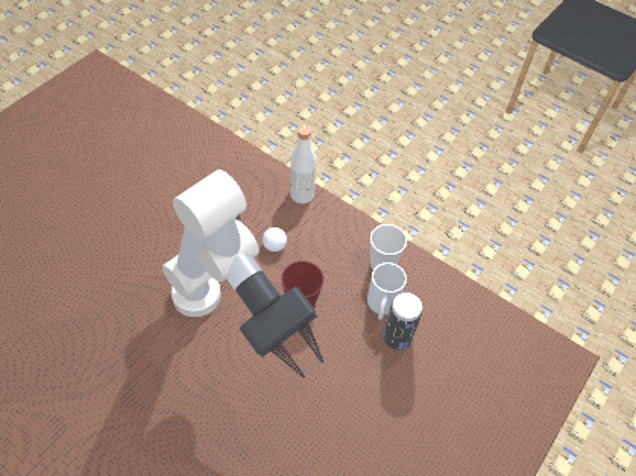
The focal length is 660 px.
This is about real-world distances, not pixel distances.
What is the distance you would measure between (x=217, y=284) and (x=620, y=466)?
1.60 meters

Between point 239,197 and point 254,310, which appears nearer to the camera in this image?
point 239,197

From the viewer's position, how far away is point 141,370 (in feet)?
4.50

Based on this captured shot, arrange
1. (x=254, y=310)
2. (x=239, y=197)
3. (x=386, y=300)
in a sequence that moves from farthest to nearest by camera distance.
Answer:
(x=386, y=300) > (x=254, y=310) > (x=239, y=197)

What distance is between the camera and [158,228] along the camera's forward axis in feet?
5.18

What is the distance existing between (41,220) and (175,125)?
43.3 cm

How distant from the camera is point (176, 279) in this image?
133.6cm

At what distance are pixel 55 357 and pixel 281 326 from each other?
1.776 ft

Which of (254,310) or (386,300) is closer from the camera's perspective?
(254,310)

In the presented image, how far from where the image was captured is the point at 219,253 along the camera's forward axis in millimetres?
1159

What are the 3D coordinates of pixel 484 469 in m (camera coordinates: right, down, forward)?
(0.325, 0.451, 1.286)

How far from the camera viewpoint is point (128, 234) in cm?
156.6

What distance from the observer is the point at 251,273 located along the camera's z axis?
46.29 inches

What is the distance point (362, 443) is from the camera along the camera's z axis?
130.5 centimetres

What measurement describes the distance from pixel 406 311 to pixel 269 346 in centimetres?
30.6

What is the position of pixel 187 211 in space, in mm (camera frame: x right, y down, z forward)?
(-206, -42, 1031)

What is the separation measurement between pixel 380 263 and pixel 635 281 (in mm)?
1634

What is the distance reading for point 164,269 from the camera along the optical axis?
136.0 cm

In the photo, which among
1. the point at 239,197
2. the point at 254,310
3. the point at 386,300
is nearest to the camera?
the point at 239,197

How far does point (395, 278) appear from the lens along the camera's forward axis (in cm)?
146.3

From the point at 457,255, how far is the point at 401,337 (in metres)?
1.39

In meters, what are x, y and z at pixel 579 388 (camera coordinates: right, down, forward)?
(0.549, 0.318, 1.389)
